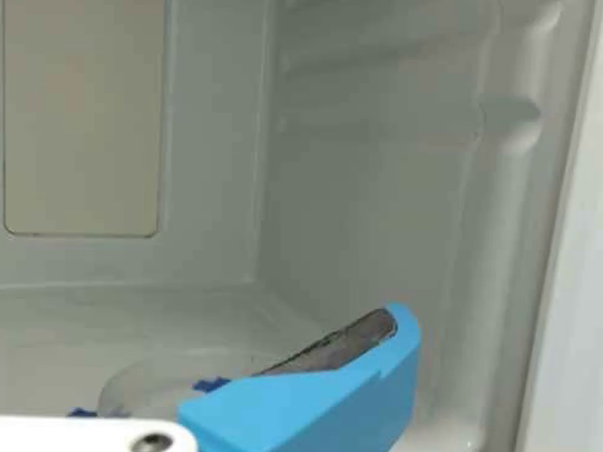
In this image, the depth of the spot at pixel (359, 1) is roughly 0.32 metres.
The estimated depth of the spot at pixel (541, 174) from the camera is 0.20 metres.
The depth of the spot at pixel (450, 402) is 0.23 metres.
